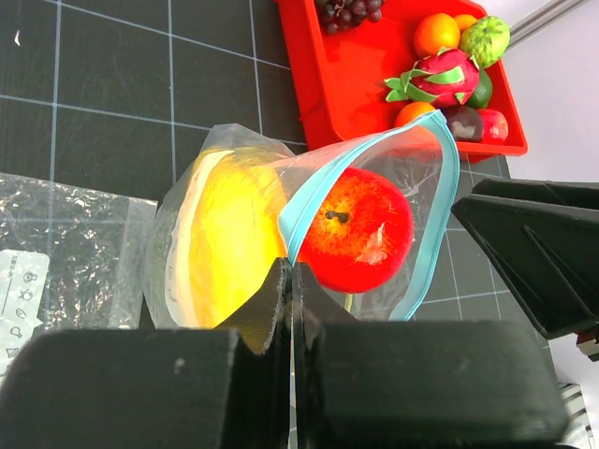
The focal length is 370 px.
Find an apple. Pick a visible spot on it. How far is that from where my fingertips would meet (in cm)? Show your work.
Where the fingertips would meet: pixel (292, 271), depth ≈ 14.9 cm
Apple: pixel (357, 243), depth ≈ 21.1 cm
Forward = object depth - fingertip depth = 21.1 - 14.9 = 6.2 cm
Right of the fingertips ≈ 3.6 cm
Down from the fingertips ≈ -0.8 cm
Straight-line distance = sqrt(forward^2 + right^2 + down^2) = sqrt(6.2^2 + 3.6^2 + (-0.8)^2) = 7.2 cm
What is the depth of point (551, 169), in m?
0.727
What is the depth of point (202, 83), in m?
0.415
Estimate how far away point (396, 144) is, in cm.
22.4
